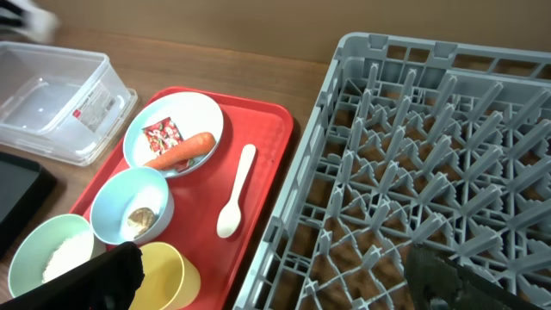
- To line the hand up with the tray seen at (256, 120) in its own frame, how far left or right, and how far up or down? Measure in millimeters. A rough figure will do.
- 31 millimetres left, 82 millimetres down
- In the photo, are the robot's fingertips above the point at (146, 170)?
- no
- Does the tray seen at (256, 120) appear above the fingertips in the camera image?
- yes
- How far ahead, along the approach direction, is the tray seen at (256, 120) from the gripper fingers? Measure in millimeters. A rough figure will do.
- 408 millimetres
